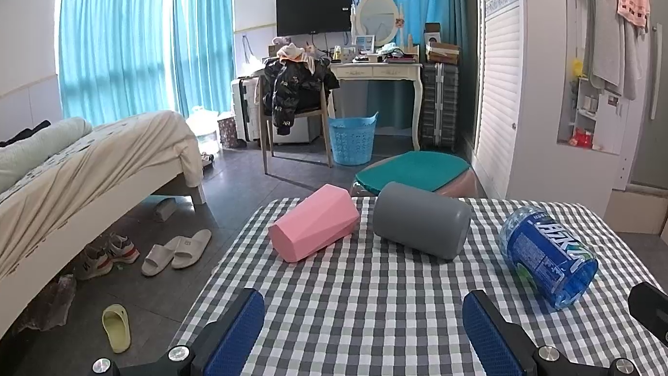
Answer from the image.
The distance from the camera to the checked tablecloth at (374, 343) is 24.1 centimeters.
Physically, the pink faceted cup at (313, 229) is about 10.9 centimeters in length.
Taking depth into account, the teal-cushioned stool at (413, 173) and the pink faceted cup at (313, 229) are 41.5 centimeters apart.
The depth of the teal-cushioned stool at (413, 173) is 68.8 centimeters.
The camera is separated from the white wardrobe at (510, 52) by 111.8 centimeters.
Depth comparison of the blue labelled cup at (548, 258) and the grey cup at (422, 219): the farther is the grey cup.
